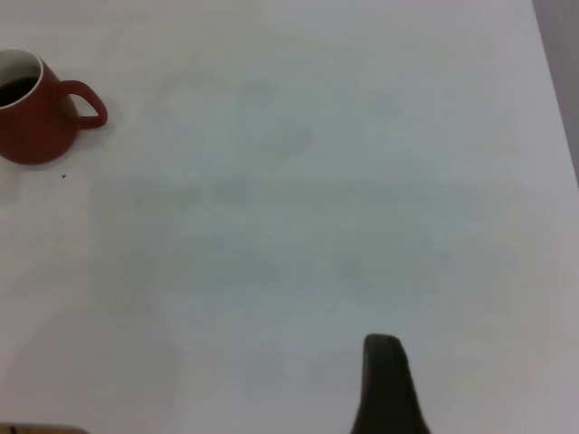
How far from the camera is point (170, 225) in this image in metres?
0.540

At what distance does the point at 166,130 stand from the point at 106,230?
0.131 metres

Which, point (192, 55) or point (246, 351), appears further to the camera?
point (192, 55)

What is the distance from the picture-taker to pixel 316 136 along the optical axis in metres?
0.593

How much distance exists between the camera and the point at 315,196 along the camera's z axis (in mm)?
556

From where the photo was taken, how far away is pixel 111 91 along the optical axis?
24.64 inches

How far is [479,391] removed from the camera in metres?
0.460

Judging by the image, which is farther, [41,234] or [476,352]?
[41,234]

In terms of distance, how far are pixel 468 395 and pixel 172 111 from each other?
1.353 feet

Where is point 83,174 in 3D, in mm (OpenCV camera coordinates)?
(-207, -49, 570)

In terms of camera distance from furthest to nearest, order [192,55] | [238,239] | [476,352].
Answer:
1. [192,55]
2. [238,239]
3. [476,352]

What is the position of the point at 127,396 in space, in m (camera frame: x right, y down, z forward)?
(-0.130, 0.145, 0.458)

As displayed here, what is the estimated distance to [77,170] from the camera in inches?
22.54

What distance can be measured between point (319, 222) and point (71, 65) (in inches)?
13.88

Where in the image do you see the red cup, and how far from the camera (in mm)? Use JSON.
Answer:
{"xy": [33, 110], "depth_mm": 521}

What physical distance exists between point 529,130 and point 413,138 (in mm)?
125

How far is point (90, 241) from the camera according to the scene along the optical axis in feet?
1.742

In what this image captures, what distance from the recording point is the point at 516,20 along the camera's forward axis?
0.682 m
